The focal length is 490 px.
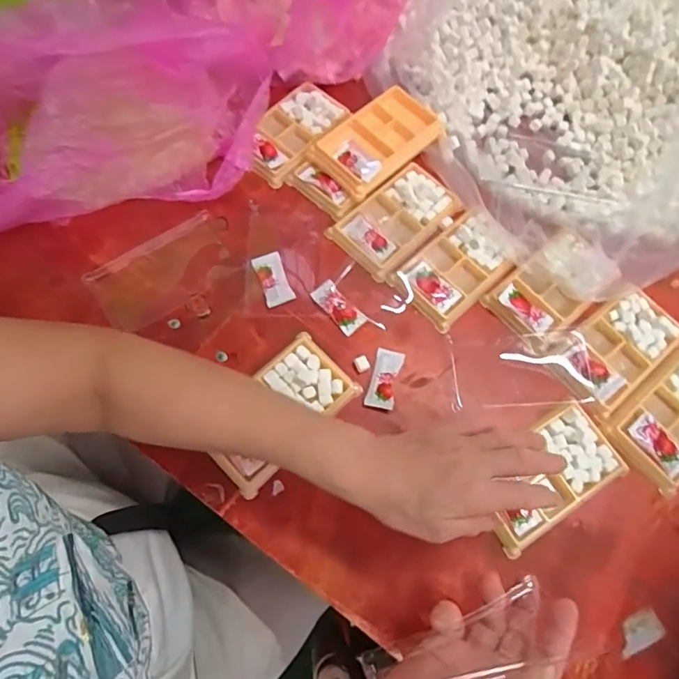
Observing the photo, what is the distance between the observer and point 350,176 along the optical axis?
51.8 centimetres

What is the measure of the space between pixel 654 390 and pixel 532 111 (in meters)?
0.358

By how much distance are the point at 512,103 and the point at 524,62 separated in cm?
6.2

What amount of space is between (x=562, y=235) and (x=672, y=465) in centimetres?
24.8

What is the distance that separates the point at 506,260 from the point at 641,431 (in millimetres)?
205

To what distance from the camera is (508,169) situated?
562 millimetres

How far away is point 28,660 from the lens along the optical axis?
0.774 feet

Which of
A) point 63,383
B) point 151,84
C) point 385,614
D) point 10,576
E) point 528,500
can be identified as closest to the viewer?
point 10,576

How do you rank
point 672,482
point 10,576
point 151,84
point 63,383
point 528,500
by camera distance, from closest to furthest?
point 10,576
point 63,383
point 528,500
point 672,482
point 151,84

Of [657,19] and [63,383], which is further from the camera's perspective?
[657,19]

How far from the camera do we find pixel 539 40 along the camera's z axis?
1.960 feet

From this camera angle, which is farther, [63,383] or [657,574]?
[657,574]

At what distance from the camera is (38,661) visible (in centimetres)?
23.9

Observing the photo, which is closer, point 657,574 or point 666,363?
point 657,574

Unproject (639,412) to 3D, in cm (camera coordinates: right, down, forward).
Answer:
(27.8, 6.7, 45.3)

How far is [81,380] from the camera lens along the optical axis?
0.304 meters

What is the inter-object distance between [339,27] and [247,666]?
70.6cm

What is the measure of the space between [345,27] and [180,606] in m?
0.659

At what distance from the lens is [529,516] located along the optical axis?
16.32 inches

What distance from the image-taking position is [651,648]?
391 mm

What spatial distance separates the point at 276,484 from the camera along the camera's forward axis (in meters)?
0.421

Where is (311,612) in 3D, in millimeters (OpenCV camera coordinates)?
(-31, 299, 536)

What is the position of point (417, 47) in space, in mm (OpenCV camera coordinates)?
(97, -362, 606)
